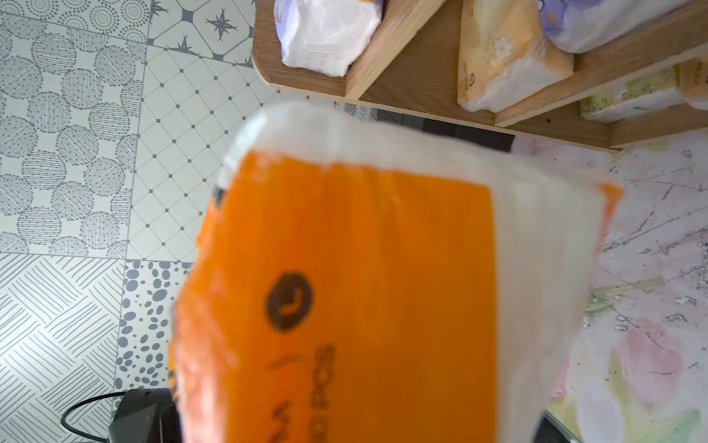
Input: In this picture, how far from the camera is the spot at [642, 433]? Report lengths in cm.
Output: Estimated at 36.0 cm.
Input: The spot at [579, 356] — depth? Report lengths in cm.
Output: I'd estimate 43.2 cm.
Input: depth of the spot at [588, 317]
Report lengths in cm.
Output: Around 42.0 cm.
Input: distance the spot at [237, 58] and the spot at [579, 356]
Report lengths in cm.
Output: About 68.8 cm apart.
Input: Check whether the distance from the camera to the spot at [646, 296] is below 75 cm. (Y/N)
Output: Y
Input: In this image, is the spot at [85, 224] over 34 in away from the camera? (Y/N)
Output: N
